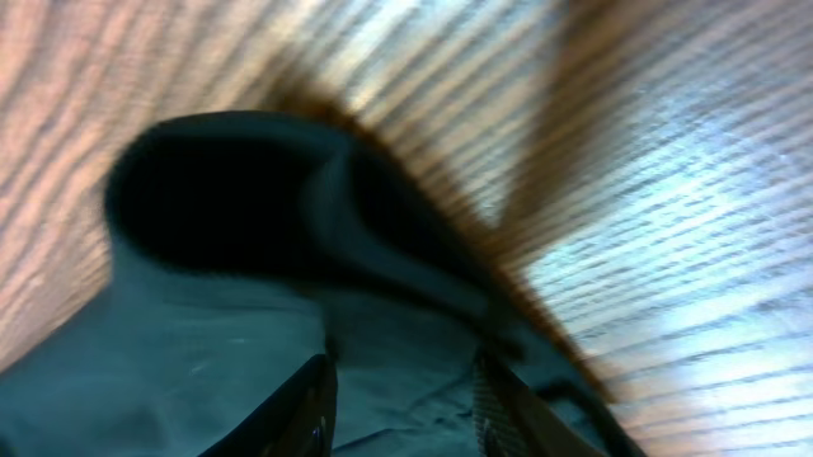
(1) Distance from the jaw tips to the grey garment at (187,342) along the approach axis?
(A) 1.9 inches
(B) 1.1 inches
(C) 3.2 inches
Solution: (A)
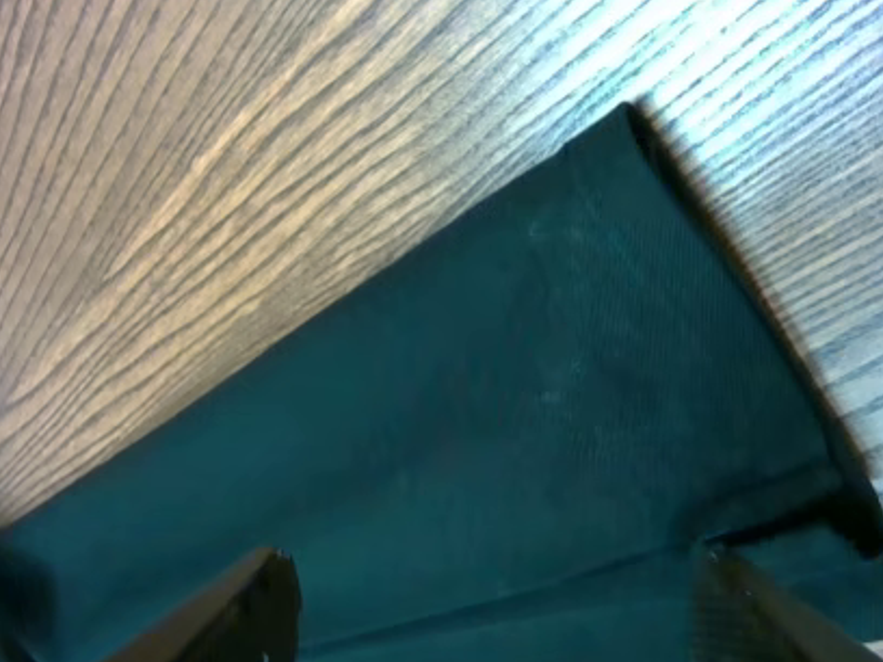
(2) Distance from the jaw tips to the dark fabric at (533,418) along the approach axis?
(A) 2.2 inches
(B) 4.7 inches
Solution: (B)
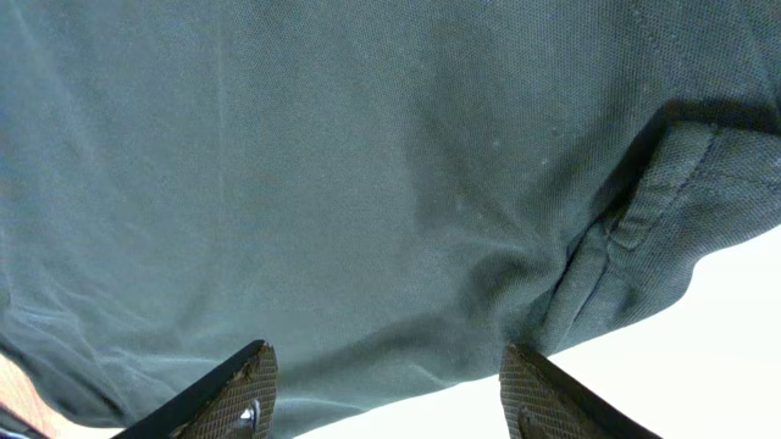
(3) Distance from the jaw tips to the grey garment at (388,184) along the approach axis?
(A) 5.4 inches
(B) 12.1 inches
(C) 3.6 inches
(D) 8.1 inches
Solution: (C)
